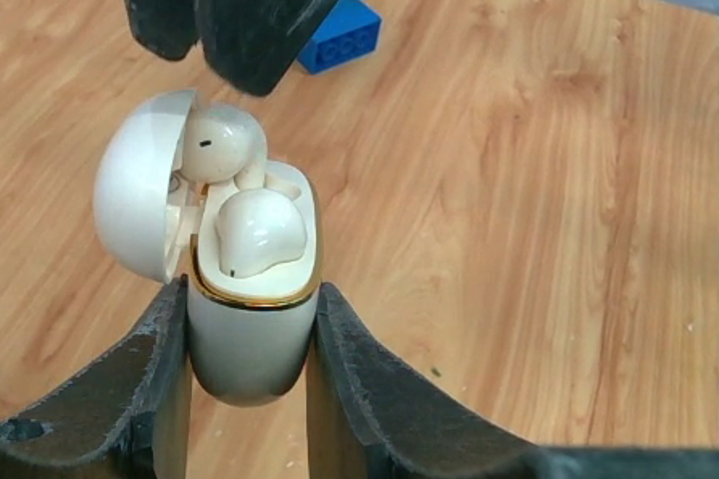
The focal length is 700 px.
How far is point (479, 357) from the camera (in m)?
0.401
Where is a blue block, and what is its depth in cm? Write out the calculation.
Pixel: (340, 44)
Endpoints: (319, 72), (369, 9)
Span in pixels = sqrt((369 - 319)**2 + (72 - 9)**2) = 80 px
Real span ~ 6.3 cm
Distance = focal length * real span / span in pixels = 700 * 6.3 / 80 = 55.1 cm
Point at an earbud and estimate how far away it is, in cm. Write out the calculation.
Pixel: (221, 150)
Endpoints: (219, 181), (231, 107)
Span in pixels = sqrt((231 - 219)**2 + (181 - 107)**2) = 75 px
Real span ~ 1.3 cm
Distance = focal length * real span / span in pixels = 700 * 1.3 / 75 = 12.1 cm
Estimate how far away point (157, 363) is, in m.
0.098
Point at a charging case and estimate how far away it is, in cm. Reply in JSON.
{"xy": [155, 210], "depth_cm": 10.4}
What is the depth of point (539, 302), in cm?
42.8
